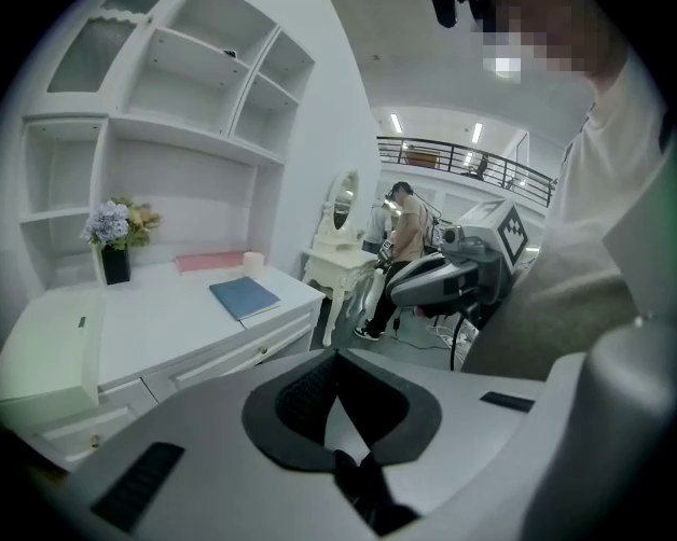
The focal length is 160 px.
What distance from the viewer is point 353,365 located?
0.290ft

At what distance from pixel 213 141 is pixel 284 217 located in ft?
2.186

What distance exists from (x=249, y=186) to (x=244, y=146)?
0.338 metres

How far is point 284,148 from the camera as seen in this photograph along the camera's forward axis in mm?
635

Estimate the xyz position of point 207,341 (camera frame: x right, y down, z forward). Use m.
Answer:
(-0.282, 0.154, 0.281)

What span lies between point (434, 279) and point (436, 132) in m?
5.389

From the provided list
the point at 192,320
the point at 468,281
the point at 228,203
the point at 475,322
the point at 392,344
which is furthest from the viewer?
the point at 392,344

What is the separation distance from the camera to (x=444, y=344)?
1.693m

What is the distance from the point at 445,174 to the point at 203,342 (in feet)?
16.666

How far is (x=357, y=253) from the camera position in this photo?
1.726 m

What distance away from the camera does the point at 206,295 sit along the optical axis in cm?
41.7

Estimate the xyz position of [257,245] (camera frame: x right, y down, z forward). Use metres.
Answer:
(-0.449, -0.139, 0.841)

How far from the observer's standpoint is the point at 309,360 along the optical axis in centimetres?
9.5

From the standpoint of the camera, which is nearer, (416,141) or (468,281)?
(468,281)

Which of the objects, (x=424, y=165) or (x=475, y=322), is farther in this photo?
(x=424, y=165)

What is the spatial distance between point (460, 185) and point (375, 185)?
2.878 metres

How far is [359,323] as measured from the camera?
71.56 inches

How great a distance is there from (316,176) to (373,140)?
127.2 centimetres

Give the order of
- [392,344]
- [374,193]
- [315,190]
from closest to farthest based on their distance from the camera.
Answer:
[315,190] → [392,344] → [374,193]

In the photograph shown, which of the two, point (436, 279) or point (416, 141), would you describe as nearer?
point (436, 279)

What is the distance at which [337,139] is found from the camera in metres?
1.217

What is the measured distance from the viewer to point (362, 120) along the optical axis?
1.405m

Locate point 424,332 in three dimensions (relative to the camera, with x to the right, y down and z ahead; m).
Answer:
(1.093, 0.796, 1.879)
